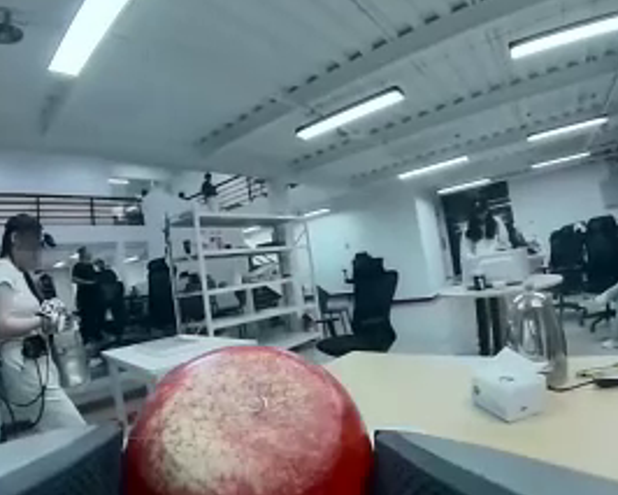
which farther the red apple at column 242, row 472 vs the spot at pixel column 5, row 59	The spot at pixel column 5, row 59
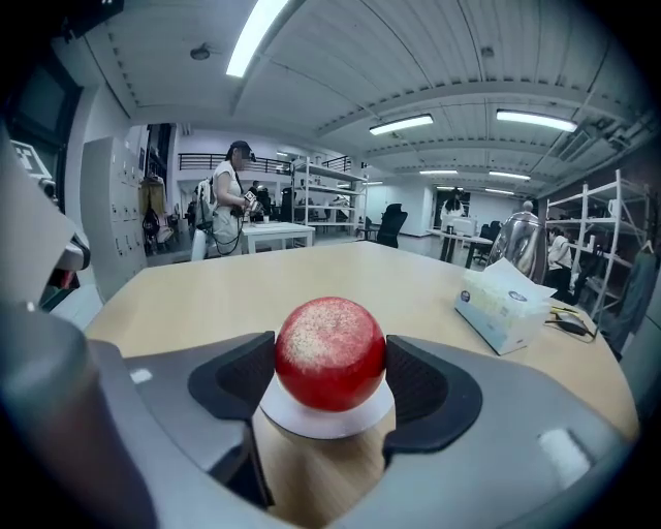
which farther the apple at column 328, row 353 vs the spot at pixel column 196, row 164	The spot at pixel column 196, row 164
